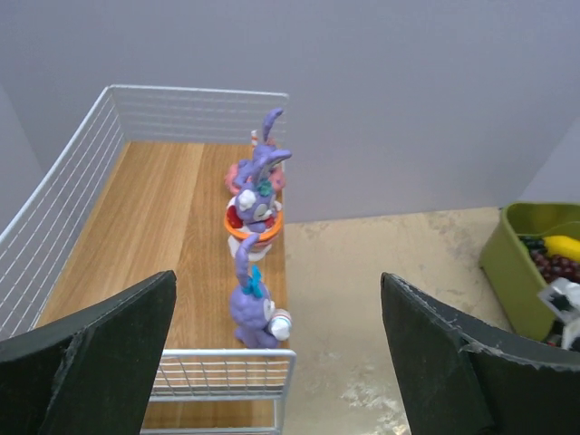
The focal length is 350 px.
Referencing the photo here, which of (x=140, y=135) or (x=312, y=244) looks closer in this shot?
(x=140, y=135)

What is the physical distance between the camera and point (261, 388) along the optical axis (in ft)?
0.811

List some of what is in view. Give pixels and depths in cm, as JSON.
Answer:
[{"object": "plastic toys", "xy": [256, 213], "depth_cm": 27.3}]

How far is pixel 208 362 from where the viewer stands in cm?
24.6

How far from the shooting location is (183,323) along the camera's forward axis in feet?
0.893

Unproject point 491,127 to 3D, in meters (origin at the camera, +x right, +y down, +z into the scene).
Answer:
(0.459, -0.218, 0.821)

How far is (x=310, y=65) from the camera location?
628 millimetres

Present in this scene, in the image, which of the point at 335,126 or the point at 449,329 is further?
the point at 335,126

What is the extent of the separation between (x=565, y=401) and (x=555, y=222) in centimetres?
101.5

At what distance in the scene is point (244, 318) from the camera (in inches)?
9.07

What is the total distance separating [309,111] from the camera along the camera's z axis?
27.36 inches

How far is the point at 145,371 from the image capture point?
116mm

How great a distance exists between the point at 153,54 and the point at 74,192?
34.2cm

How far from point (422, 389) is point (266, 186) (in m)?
0.196

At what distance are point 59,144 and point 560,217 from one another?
1.111 meters

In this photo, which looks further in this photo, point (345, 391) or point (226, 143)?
point (345, 391)

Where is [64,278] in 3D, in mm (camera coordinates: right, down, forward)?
(-192, 48, 291)

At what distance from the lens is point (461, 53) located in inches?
26.30
